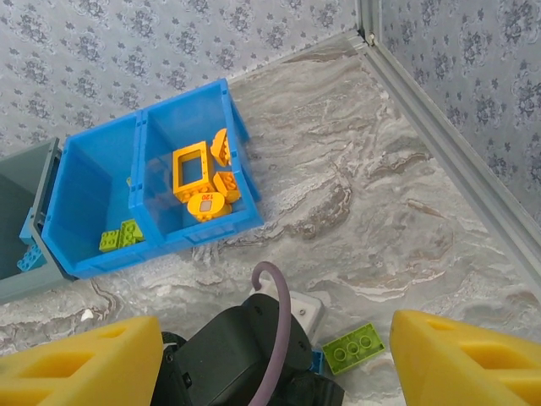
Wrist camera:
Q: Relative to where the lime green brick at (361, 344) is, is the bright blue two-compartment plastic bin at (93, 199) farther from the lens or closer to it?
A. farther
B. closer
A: A. farther
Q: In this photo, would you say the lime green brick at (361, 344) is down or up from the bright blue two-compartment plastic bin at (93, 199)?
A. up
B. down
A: B. down
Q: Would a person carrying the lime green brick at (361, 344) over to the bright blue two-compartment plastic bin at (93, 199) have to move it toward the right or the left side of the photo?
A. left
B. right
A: A. left
